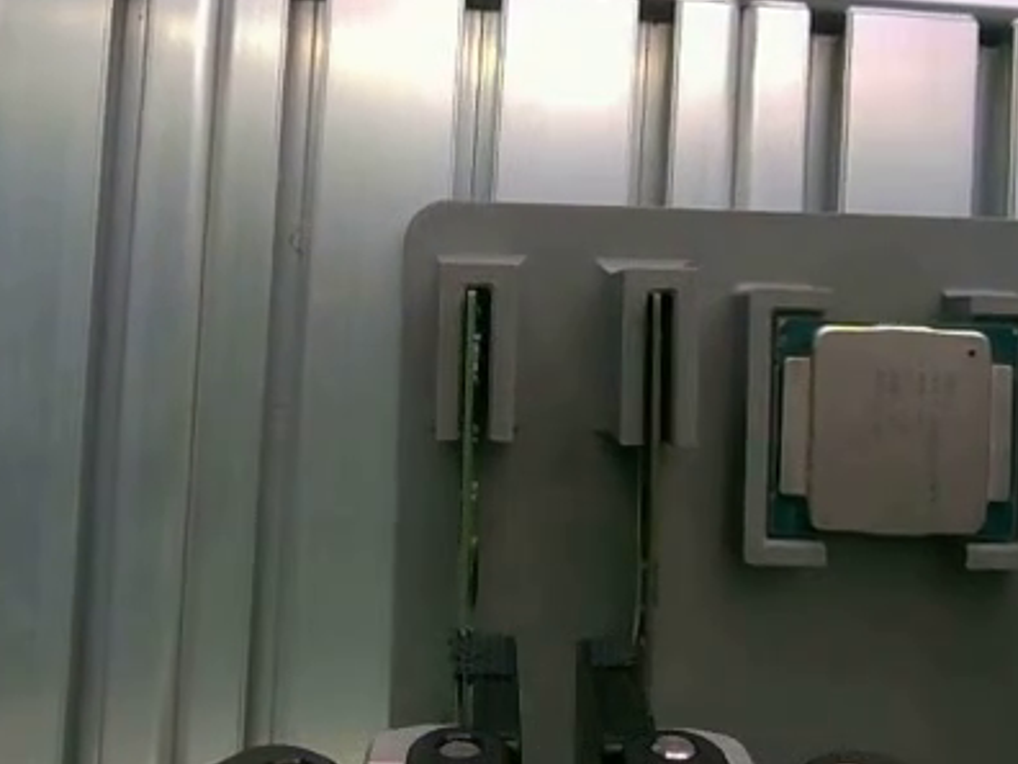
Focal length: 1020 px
Input: Grasp planning: width of the square silver processor?
Output: 3.8 cm
